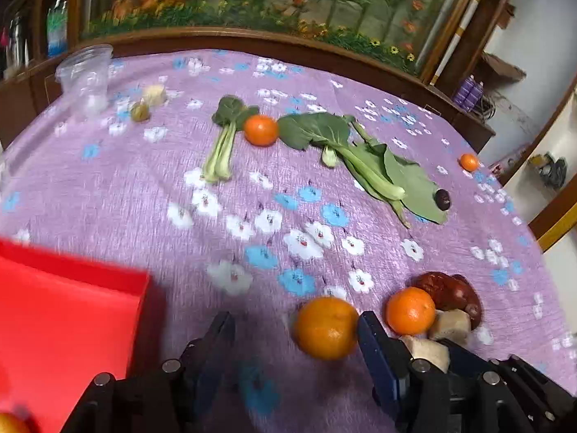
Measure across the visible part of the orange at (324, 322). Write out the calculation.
Actual size ≈ 3.3 cm
Endpoints: (322, 360), (327, 296)
Apparent size = √((327 - 322)² + (360 - 296)²) = 64 px
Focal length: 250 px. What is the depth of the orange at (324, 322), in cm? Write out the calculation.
Distance = focal length × actual size / apparent size = 250 × 3.3 / 64 = 12.9 cm
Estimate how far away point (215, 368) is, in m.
0.084
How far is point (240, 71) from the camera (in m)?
0.355
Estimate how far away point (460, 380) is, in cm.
6.8
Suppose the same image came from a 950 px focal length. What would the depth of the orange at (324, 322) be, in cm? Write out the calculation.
Distance = focal length × actual size / apparent size = 950 × 3.3 / 64 = 49.0 cm
